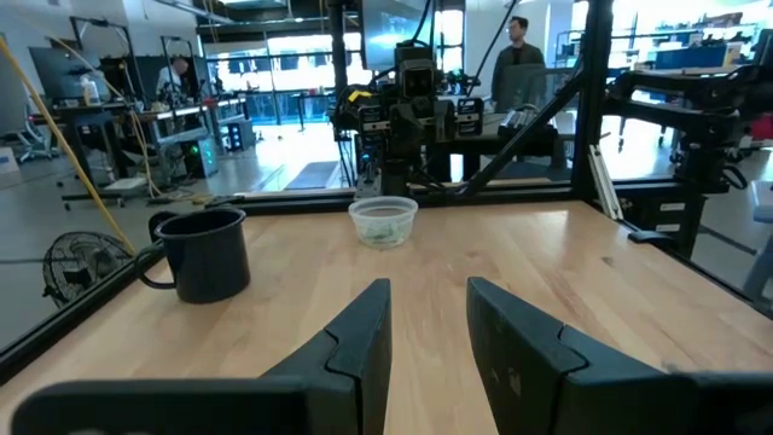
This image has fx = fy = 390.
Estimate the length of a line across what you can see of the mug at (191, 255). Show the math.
Real span: about 11.8 cm
Edges: (188, 213), (195, 304)
Span in the image = sqrt((195 - 188)^2 + (304 - 213)^2) = 91 px
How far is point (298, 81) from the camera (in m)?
4.713
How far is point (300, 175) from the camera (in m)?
3.788
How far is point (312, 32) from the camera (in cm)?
461.5
